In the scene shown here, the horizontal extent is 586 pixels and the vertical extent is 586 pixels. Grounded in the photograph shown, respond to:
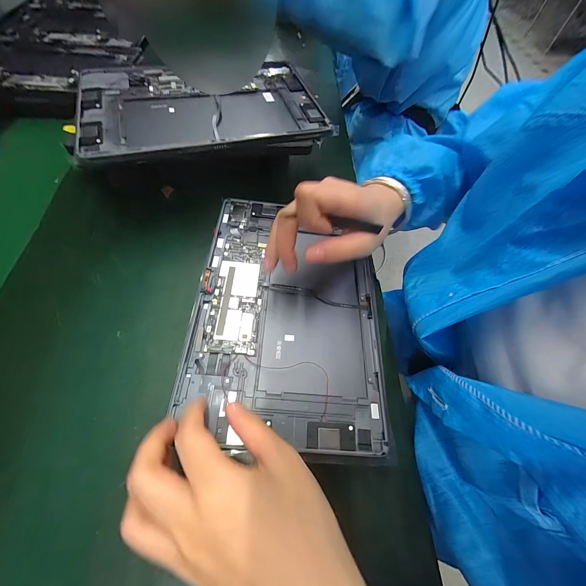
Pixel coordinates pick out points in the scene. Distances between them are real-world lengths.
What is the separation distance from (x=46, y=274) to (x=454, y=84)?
855 mm

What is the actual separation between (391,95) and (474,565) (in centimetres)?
78.7

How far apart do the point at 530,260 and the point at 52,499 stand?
0.383m

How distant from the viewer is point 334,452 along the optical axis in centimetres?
20.2

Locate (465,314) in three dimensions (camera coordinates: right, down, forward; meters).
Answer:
(0.130, 0.016, 0.207)

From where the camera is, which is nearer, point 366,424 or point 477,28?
point 366,424

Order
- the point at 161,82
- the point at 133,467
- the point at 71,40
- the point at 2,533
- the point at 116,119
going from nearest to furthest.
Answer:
the point at 133,467
the point at 2,533
the point at 116,119
the point at 161,82
the point at 71,40

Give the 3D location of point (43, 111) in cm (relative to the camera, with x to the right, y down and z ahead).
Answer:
(-38.9, -28.3, 43.0)

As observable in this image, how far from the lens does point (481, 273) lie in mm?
232

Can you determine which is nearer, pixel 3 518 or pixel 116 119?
pixel 3 518

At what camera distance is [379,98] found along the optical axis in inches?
25.23

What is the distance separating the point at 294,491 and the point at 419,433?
0.188m

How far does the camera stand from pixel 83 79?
0.314 m

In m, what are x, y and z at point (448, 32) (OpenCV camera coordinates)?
(0.305, -0.511, 0.541)

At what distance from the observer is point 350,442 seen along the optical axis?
20.8 centimetres

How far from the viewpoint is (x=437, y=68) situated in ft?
1.921

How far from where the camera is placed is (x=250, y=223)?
314mm

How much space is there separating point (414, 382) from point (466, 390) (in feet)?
0.229

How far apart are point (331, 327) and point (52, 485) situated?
24.9 centimetres

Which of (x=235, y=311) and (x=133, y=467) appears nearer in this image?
(x=133, y=467)

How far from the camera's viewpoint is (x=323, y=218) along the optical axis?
20.0cm

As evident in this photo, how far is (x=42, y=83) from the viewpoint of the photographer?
435 mm

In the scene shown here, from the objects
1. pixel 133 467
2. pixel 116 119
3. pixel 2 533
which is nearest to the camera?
pixel 133 467
